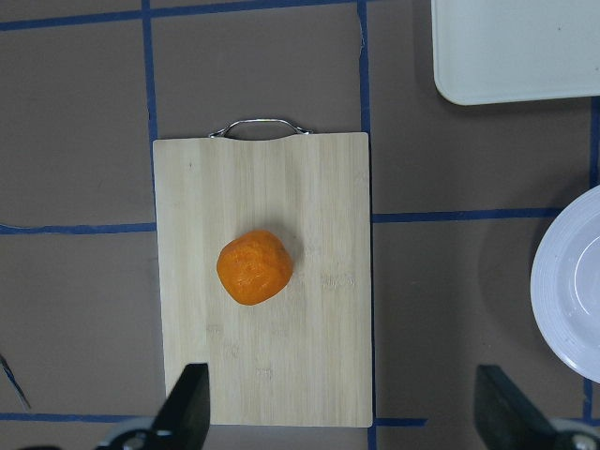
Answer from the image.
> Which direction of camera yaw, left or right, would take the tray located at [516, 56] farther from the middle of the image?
left
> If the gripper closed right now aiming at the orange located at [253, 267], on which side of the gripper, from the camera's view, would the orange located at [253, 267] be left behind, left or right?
left
